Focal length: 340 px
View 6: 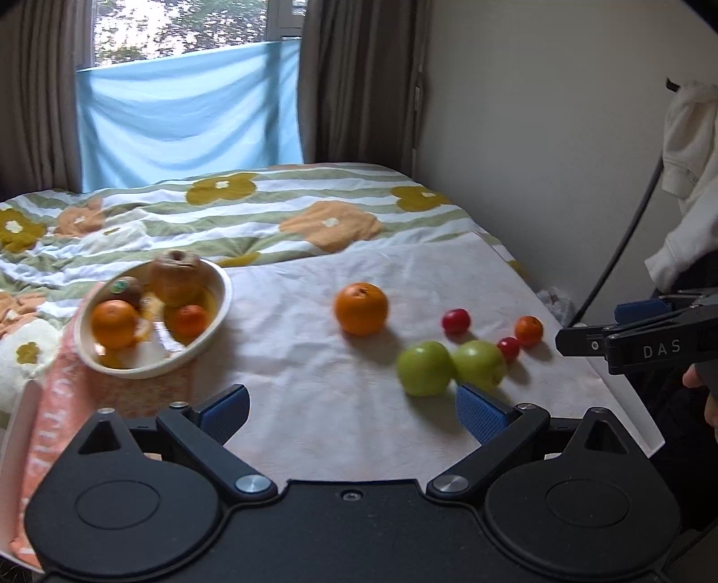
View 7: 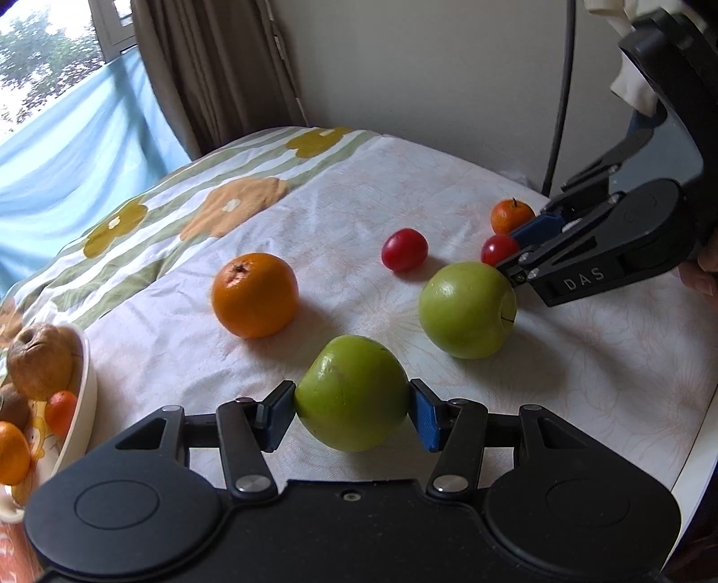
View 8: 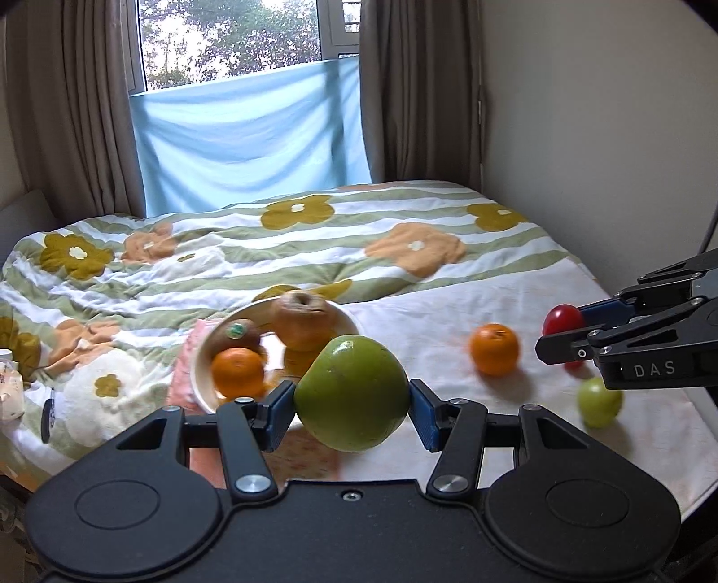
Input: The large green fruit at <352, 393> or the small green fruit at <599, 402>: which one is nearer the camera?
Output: The large green fruit
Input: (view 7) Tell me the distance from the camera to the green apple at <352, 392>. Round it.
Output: 12 cm
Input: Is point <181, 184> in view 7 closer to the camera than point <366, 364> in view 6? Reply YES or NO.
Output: NO
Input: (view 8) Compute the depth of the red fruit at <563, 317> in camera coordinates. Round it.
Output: 18 cm
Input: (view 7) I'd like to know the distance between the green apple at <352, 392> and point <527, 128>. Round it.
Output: 82 cm
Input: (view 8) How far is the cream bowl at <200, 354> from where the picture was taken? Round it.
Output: 36 cm
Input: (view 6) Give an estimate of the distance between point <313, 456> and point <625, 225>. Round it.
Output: 88 cm
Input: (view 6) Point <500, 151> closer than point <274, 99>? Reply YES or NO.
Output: YES
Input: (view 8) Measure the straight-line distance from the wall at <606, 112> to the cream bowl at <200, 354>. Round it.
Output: 119 cm
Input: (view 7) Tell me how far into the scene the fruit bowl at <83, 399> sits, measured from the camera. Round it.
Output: 17 cm
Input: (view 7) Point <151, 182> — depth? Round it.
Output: 125 cm
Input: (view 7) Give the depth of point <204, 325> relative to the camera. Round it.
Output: 24 cm
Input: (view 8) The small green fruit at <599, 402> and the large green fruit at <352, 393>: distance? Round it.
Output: 29 cm
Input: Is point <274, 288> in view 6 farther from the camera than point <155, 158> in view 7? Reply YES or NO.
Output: NO
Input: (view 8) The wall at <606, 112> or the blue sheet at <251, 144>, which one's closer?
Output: The wall
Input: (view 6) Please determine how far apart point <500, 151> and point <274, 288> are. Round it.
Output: 99 cm
